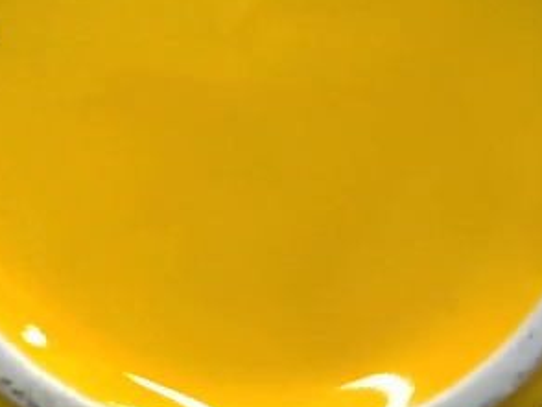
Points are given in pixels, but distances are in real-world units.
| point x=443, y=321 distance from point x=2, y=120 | 49mm |
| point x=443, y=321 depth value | 71mm |
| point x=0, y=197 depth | 77mm |
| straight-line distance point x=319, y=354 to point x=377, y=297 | 8mm |
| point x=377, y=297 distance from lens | 73mm |
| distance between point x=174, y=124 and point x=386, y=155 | 21mm |
